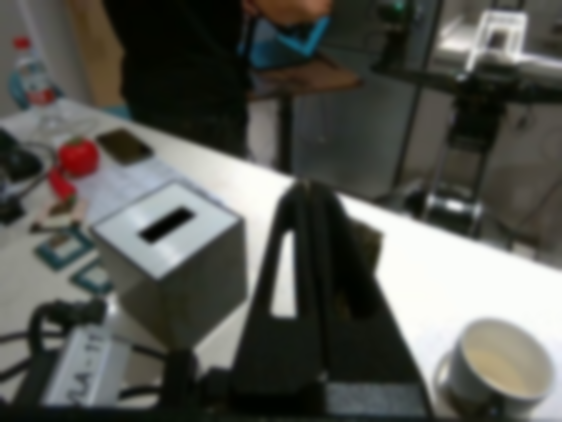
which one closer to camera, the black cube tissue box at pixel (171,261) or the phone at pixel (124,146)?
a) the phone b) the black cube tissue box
b) the black cube tissue box
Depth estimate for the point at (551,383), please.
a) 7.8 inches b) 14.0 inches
b) 14.0 inches
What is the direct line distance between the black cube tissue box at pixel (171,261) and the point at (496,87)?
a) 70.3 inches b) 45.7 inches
b) 45.7 inches
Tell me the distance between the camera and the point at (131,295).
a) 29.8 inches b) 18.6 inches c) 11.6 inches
b) 18.6 inches
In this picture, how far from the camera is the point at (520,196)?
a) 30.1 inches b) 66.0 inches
b) 66.0 inches
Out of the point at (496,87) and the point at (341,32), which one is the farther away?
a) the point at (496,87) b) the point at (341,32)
b) the point at (341,32)
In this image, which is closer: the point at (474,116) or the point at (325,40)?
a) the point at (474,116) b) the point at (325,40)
a) the point at (474,116)
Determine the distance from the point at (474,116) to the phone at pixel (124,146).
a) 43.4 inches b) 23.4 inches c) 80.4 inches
a) 43.4 inches
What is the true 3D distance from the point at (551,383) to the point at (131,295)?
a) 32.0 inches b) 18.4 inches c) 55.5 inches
b) 18.4 inches
